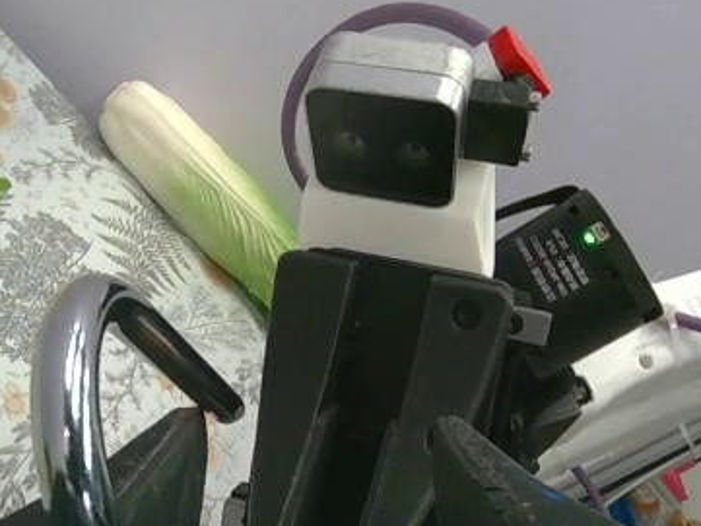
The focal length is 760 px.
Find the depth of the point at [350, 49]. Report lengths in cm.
Somewhere near 20.6 cm.

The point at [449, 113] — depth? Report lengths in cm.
Somewhere near 19.7 cm.

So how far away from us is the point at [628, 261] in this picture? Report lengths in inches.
It's roughly 10.8 in from the lens.

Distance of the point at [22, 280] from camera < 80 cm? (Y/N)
Y

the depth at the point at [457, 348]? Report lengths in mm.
Somewhere near 195 mm.

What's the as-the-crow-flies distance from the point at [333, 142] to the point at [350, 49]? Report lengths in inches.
~1.0 in

